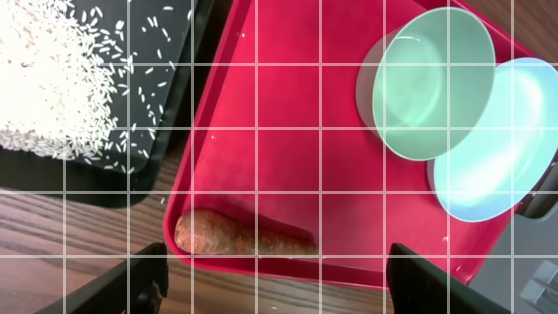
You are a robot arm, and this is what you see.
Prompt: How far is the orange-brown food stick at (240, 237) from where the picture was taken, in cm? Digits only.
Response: 24.2

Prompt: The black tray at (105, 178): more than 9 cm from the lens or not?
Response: yes

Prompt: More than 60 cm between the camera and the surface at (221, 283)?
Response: no

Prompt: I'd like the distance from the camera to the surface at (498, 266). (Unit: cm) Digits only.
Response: 39.0

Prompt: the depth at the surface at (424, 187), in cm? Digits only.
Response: 31.9

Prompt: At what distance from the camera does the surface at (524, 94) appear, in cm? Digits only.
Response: 31.3

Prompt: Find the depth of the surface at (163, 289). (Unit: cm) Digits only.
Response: 9.3

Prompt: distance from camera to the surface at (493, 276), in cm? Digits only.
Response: 39.2

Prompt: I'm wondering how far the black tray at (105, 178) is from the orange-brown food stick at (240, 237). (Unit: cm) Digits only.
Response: 11.4

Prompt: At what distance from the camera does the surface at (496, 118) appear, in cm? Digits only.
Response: 31.5

